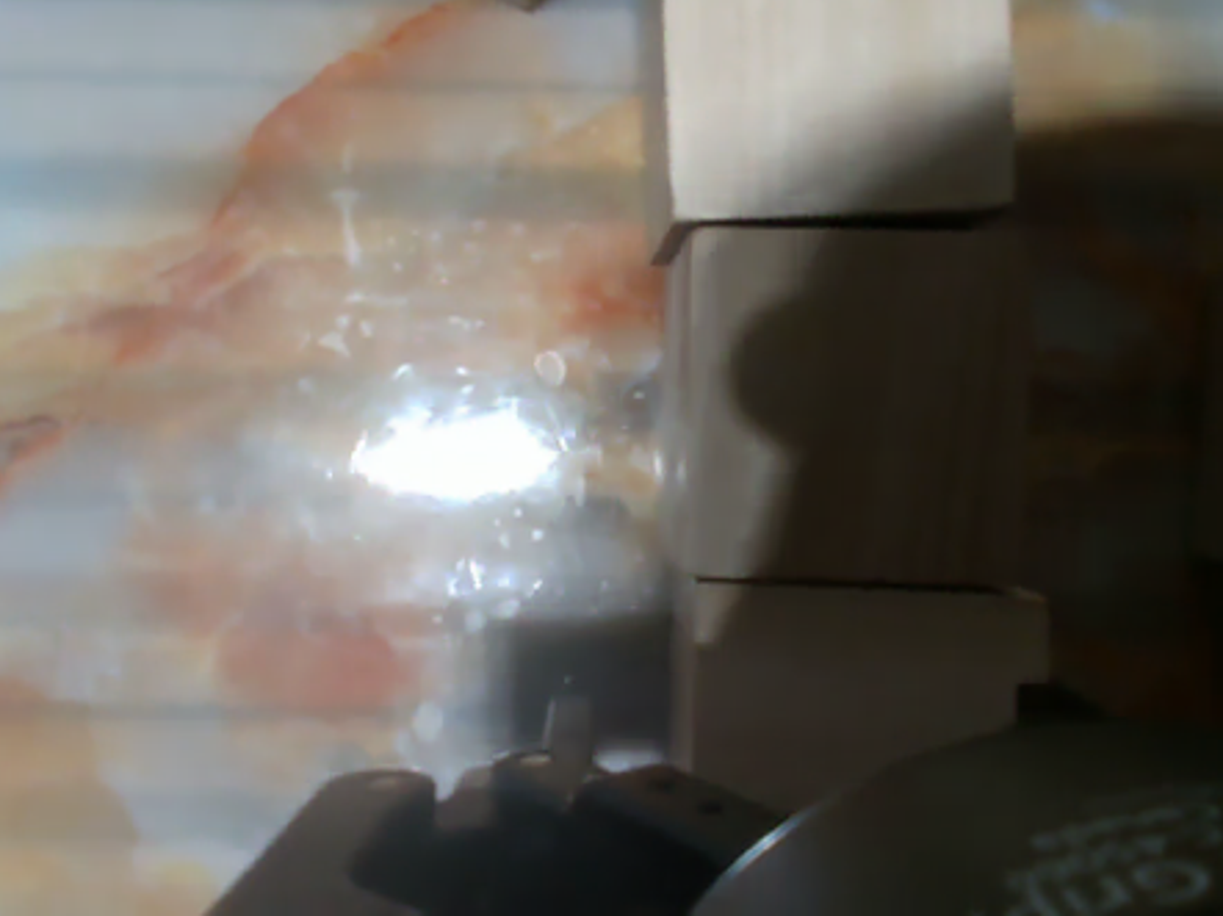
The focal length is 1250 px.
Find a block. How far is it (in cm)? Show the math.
Pixel: (848, 330)
Opposite edges: (841, 579), (848, 230)
Size in the image = sqrt((848 - 841)**2 + (579 - 230)**2) = 349 px
Physical size ~ 5.9 cm
Depth = focal length * physical size / size in the image = 1250 * 5.9 / 349 = 21.1 cm
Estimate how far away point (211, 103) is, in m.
0.270
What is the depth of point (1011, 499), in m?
0.213
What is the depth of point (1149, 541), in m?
0.272
